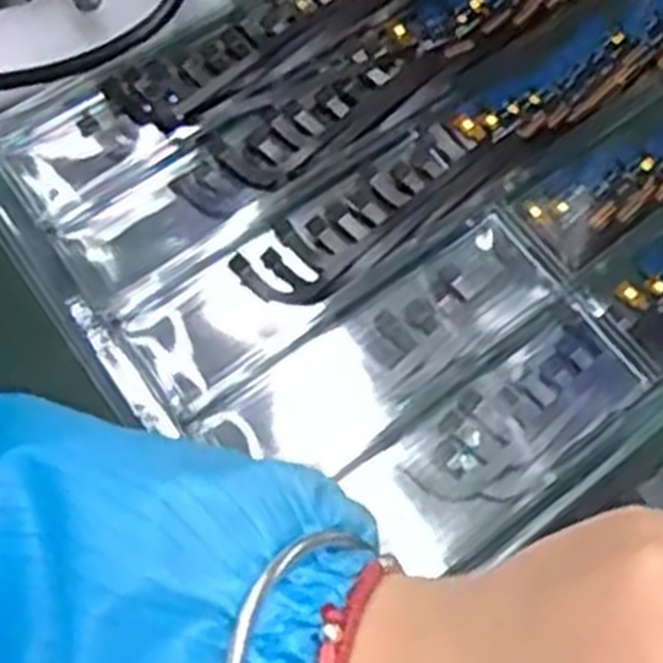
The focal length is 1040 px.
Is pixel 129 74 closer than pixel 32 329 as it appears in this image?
Yes

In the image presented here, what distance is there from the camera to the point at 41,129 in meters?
0.38

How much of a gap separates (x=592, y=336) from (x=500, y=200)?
0.185ft

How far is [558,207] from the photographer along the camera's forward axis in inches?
13.74

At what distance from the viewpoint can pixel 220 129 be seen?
36.0cm

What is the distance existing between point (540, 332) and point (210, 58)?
15.7cm

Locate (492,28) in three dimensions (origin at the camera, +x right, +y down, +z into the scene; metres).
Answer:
(0.060, -0.113, 0.373)

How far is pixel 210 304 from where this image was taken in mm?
344

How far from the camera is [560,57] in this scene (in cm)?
36.4

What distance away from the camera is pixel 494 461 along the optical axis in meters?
0.32

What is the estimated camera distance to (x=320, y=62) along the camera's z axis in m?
0.37

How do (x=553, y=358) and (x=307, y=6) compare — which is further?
(x=307, y=6)

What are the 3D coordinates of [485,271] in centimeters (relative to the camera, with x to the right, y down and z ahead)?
(5.1, -2.0, 34.1)

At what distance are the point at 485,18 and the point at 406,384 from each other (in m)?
0.14

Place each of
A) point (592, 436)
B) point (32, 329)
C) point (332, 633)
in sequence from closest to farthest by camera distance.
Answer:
point (332, 633) → point (592, 436) → point (32, 329)

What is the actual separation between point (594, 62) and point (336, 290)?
13.0 centimetres

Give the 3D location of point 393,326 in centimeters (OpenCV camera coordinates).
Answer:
(2.0, -0.2, 33.6)

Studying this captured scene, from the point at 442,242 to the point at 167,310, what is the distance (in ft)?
0.30

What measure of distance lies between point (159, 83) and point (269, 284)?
9.1 centimetres

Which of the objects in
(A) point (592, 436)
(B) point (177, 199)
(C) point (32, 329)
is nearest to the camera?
(A) point (592, 436)

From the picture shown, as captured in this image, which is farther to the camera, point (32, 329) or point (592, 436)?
point (32, 329)

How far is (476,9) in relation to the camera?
0.38 m

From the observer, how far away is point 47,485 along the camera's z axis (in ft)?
0.81
